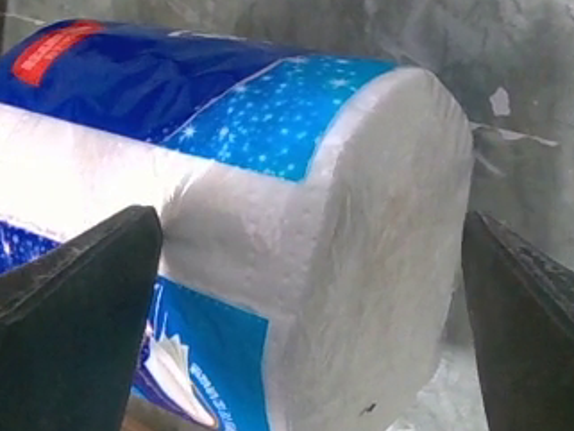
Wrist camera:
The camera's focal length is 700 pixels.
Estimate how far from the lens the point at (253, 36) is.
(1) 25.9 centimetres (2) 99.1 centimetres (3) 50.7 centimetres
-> 1
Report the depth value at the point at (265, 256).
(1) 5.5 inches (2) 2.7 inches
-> 1
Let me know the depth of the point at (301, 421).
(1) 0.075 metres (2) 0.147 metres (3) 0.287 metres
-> 2
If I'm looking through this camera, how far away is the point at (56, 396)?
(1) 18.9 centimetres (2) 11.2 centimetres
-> 2
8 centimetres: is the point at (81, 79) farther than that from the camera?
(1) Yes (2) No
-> 1
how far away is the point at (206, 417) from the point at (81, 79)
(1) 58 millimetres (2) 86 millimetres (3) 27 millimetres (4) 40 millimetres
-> 2
